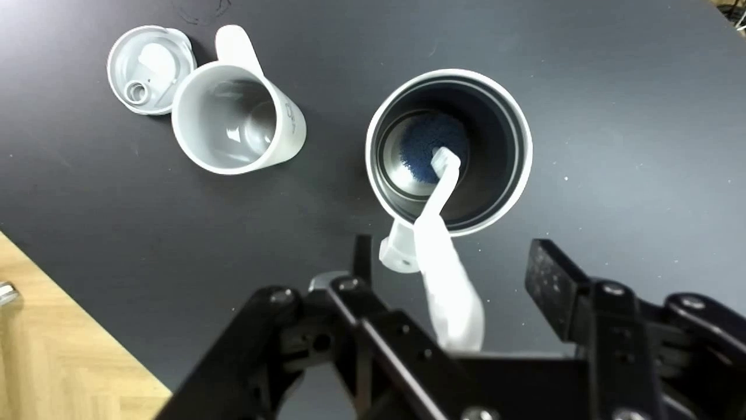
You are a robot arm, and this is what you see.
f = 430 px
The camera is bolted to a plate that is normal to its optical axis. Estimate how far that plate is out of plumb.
Approx. 82 deg
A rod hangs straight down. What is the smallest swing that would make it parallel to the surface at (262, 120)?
Approx. 78 deg
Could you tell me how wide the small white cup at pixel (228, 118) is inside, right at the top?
Approx. 0.077 m
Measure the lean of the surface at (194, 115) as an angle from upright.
Approx. 3 deg
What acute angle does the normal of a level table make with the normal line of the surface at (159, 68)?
Approx. 6 deg
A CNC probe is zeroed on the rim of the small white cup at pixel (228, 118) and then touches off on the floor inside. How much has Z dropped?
Approx. 0.124 m
